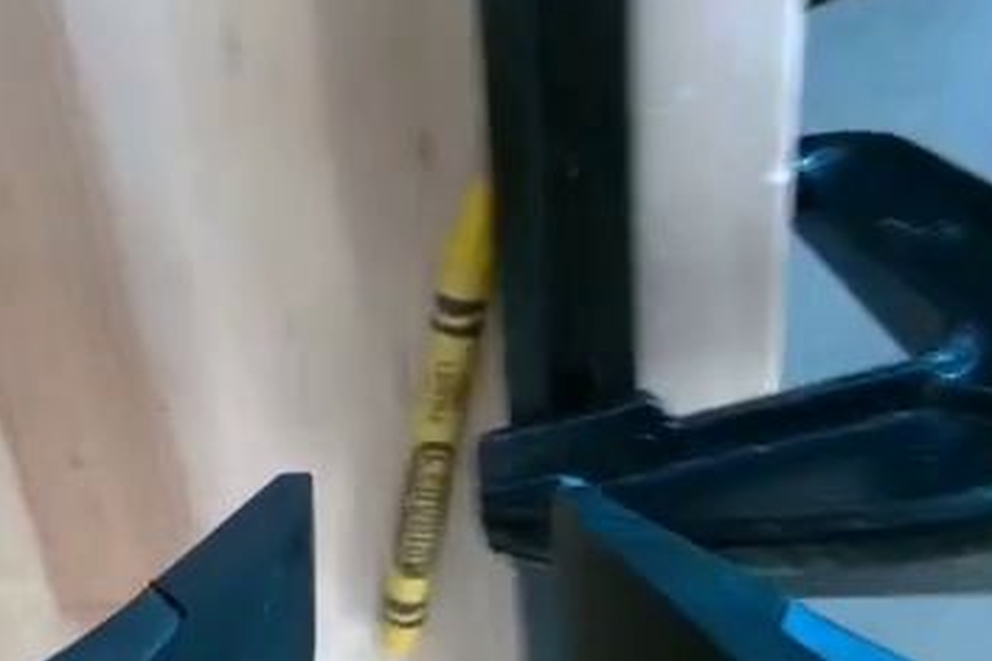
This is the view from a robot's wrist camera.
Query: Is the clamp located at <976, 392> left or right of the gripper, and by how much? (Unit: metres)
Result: right 0.069m
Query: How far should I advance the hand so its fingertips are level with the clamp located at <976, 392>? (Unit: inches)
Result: around 0.6in
